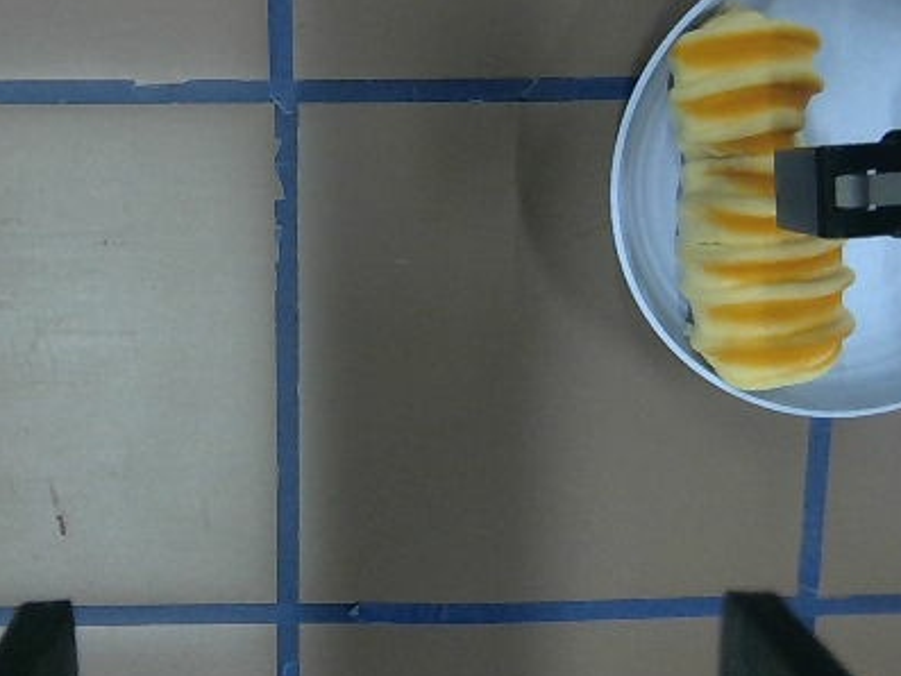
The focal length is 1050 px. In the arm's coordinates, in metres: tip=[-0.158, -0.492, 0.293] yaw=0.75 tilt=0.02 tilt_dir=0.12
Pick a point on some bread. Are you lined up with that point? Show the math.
Bread: at (765, 286)
Spot straight below the gripper: (330, 283)
Gap right in the picture ≈ 0.170 m
Gap up in the picture ≈ 0.002 m
Picture right, in the arm's axes = (cos(yaw), sin(yaw)) = (cos(0.75), sin(0.75)) = (0.732, 0.682)
Picture up, in the arm's axes = (-sin(yaw), cos(yaw)) = (-0.682, 0.732)
Move = gap right × picture right + gap up × picture up = 0.170 × (0.732, 0.682) + 0.002 × (-0.682, 0.732) = (0.123, 0.117) m
Target = tip + move = (-0.158, -0.492) + (0.123, 0.117) = (-0.035, -0.375) m
Length of the move = √(0.123² + 0.117²) = 0.170 m
Lined up (within 0.02 m)? 0.170 ≥ 0.02, so no
